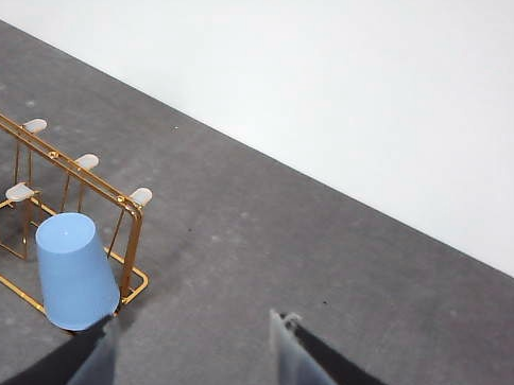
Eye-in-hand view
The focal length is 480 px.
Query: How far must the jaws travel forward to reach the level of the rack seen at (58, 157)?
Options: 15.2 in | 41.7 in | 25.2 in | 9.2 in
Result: 15.2 in
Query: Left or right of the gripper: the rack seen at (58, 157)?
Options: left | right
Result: left
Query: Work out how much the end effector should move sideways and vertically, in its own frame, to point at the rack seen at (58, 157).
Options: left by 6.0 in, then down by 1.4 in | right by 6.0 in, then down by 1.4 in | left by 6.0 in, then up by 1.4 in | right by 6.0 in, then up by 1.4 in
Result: left by 6.0 in, then down by 1.4 in
